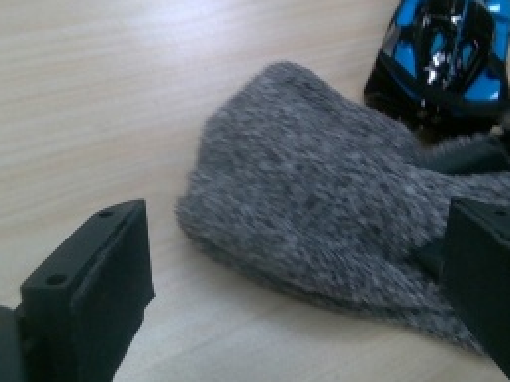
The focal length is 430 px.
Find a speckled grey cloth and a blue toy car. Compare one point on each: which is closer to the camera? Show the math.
Speckled grey cloth: pixel (311, 206), depth ≈ 14.9 cm
Blue toy car: pixel (437, 84), depth ≈ 20.1 cm
Compare the depths: 14.9 < 20.1
Answer: speckled grey cloth
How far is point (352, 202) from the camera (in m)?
0.147
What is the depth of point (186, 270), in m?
0.164
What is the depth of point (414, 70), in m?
0.205
